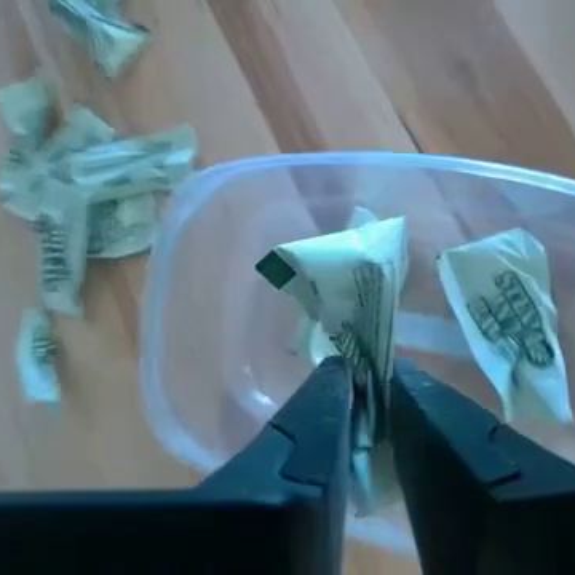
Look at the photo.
Would the white packet at column 495, row 273 survive a crop that discards the left half of the image?
yes
If I rotate the picture 90 degrees clockwise, is the gripper below or above the white packet at column 495, row 273?
above
